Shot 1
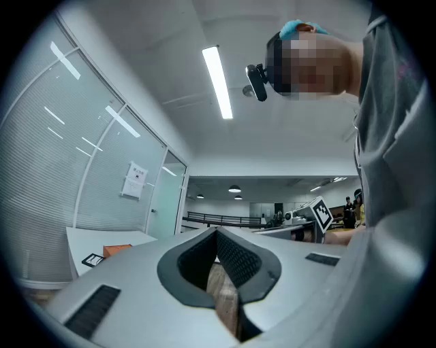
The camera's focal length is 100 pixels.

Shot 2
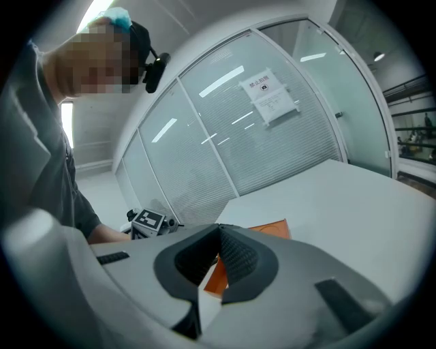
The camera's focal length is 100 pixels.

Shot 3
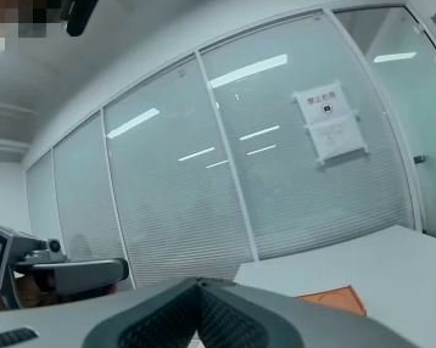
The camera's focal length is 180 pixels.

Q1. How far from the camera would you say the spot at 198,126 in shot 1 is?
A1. 2.92m from the camera.

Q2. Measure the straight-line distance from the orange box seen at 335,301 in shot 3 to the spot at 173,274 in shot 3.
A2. Around 1.17m, point to point.

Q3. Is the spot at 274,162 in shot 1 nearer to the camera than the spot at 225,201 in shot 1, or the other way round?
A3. The spot at 274,162 in shot 1 is nearer the lens.

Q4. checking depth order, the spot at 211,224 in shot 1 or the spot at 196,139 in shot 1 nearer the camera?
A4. That would be the spot at 211,224 in shot 1.

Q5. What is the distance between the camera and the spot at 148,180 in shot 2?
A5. Somewhere near 1.59m.

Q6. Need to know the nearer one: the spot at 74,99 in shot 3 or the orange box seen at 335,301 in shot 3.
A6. Looks like the orange box seen at 335,301 in shot 3.

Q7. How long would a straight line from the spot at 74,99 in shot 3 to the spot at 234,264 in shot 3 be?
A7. Close to 2.52m.

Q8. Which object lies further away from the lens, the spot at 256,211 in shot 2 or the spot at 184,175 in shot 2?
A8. Farther: the spot at 184,175 in shot 2

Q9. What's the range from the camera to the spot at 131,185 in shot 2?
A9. Somewhere near 1.95m.

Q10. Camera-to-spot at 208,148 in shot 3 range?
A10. About 1.27m.

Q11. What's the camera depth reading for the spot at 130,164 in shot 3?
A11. The depth is 1.45m.

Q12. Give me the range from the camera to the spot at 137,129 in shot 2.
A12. The spot at 137,129 in shot 2 sits about 1.44m away.

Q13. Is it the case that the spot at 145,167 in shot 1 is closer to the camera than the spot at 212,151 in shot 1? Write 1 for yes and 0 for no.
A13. 1

